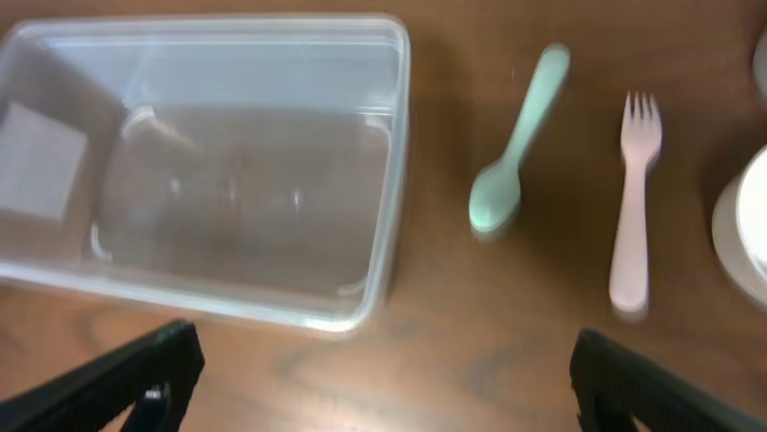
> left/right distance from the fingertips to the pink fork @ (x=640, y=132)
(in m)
Approximately 0.186 meters to the right.
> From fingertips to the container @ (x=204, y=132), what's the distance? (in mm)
It measures 329 millimeters.
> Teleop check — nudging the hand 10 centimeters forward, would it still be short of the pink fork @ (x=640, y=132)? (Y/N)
Y
